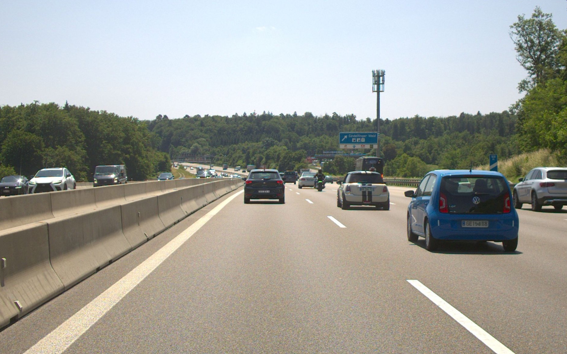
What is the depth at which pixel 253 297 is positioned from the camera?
39.1ft

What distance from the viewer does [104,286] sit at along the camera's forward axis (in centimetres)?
1300

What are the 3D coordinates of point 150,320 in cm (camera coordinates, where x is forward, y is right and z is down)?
(1012, -130, 139)

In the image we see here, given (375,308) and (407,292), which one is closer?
(375,308)

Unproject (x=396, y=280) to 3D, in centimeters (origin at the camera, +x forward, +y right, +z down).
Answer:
(1381, 149, 136)

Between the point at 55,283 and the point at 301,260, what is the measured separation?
576cm

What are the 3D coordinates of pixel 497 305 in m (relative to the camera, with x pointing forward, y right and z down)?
(11.29, 2.32, 1.39)

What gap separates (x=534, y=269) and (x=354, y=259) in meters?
2.93

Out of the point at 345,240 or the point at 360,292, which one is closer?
the point at 360,292

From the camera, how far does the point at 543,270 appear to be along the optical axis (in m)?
15.1

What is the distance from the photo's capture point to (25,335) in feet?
30.3

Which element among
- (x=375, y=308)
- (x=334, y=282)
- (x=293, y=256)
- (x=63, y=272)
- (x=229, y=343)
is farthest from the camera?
(x=293, y=256)

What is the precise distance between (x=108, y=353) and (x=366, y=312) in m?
3.32

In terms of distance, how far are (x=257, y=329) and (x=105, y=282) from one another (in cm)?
437

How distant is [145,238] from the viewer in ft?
62.5

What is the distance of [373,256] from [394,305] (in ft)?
19.6

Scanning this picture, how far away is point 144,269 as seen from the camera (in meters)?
14.9

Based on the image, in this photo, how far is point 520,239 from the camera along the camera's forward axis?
17.0m

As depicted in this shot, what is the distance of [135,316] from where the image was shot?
10459mm

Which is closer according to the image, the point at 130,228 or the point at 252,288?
the point at 252,288

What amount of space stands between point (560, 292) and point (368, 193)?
75.8ft

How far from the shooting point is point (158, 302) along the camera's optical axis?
11.4 m

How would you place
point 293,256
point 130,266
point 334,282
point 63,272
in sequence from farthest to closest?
point 293,256
point 130,266
point 334,282
point 63,272
